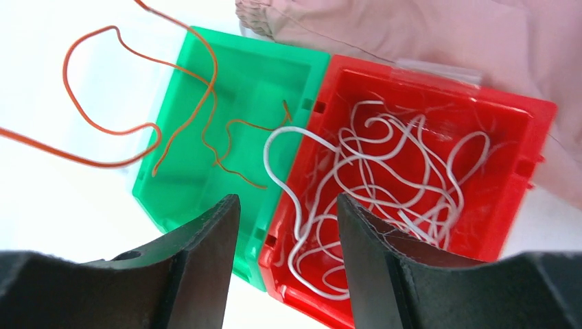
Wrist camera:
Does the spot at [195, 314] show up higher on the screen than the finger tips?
No
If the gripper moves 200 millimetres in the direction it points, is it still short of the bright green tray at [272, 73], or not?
No
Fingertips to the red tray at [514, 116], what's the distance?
129 millimetres
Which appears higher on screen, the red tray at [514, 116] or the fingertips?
The red tray at [514, 116]
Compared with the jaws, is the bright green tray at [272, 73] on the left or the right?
Left
